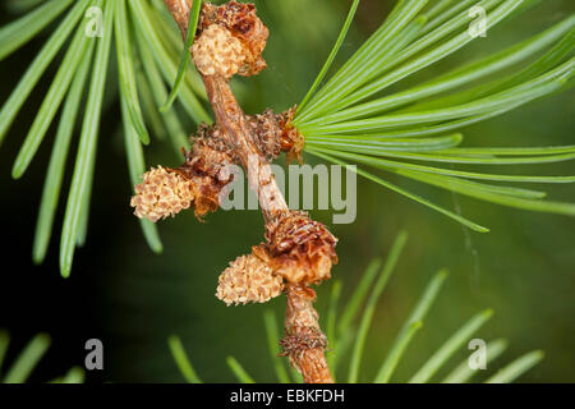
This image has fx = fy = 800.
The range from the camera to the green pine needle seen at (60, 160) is 78mm.
